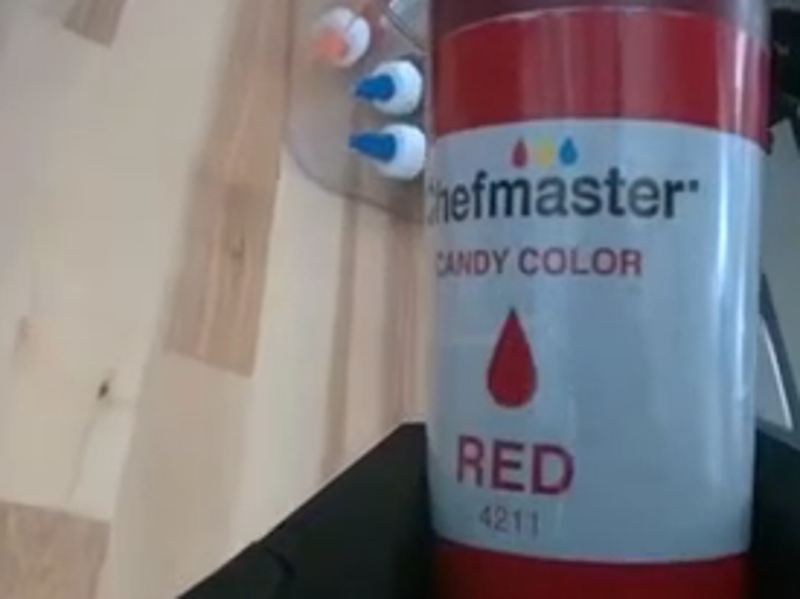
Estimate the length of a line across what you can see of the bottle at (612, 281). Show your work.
Physical size ≈ 2.9 cm
Edge pixels: (438, 277), (758, 285)
Apparent size = sqrt((758 - 438)^2 + (285 - 277)^2) = 320 px
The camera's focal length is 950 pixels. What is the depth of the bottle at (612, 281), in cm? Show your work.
Distance from the camera = focal length * physical size / apparent size = 950 * 2.9 / 320 = 8.6 cm
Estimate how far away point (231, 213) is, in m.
0.431
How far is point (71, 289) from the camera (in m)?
0.363
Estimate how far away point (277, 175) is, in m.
0.463
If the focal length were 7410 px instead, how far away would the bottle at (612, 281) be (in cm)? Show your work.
Distance from the camera = focal length * physical size / apparent size = 7410 * 2.9 / 320 = 67.2 cm
